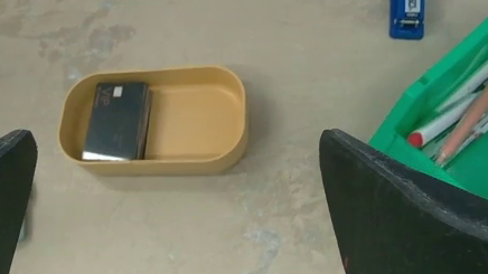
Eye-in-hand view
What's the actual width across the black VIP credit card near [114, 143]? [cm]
Maybe 6.0 centimetres.

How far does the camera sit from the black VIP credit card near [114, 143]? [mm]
Depth: 482 millimetres.

